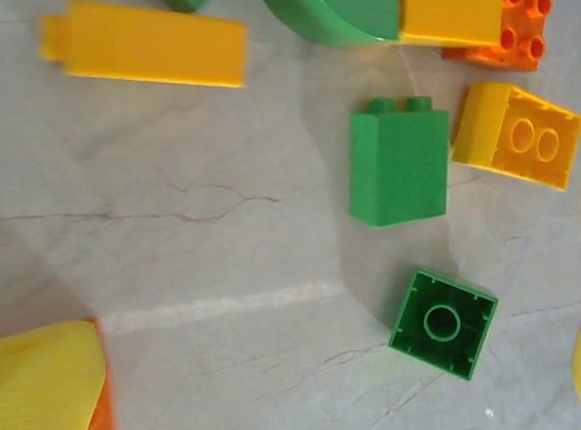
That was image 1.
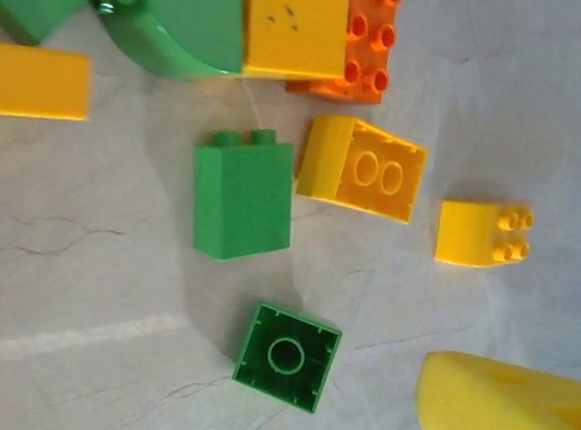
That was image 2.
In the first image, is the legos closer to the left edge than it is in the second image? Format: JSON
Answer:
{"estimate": "no"}
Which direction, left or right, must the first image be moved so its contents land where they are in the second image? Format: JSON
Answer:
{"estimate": "left"}
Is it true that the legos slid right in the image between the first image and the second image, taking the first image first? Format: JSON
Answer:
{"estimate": "no"}
